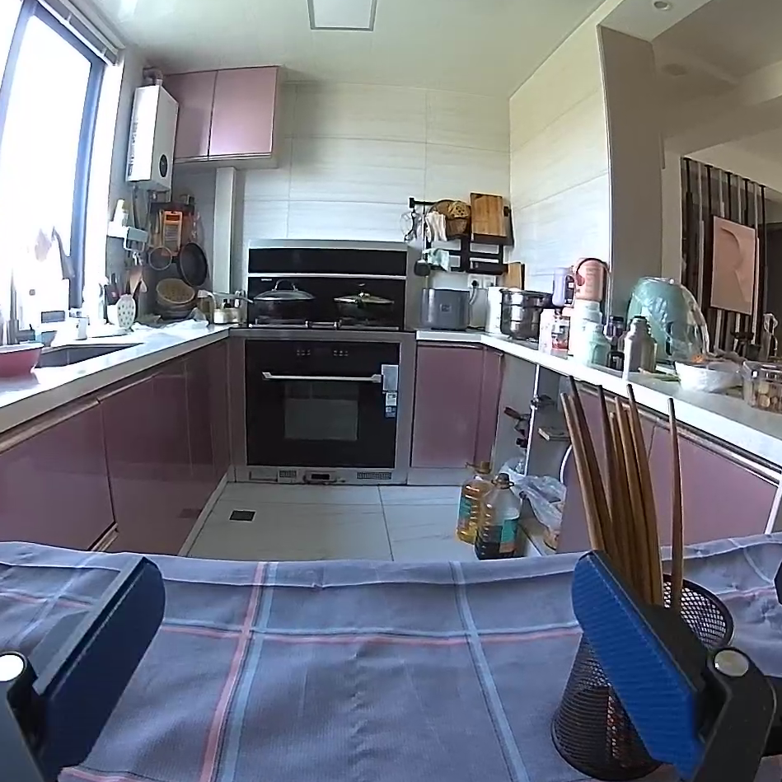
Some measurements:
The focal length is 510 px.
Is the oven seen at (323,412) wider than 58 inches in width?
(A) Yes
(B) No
(B)
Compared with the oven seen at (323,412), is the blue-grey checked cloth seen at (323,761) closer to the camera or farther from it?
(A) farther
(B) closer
(B)
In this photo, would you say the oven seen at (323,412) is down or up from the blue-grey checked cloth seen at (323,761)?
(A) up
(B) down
(A)
